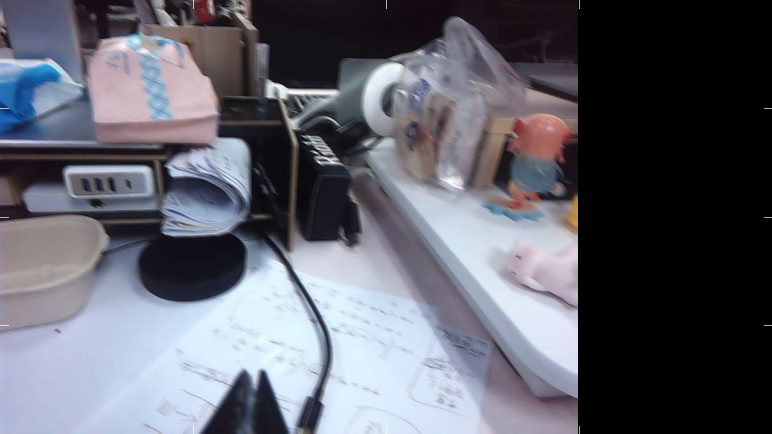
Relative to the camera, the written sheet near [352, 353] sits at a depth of 31.7 centimetres.
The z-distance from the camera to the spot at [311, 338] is 32.9 centimetres.
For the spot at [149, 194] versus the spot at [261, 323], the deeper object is the spot at [149, 194].
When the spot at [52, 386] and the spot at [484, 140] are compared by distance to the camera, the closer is the spot at [52, 386].
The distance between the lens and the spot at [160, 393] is 27.7 centimetres.
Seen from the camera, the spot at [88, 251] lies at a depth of 38.2 centimetres.
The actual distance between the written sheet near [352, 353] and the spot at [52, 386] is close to 21.1 centimetres.
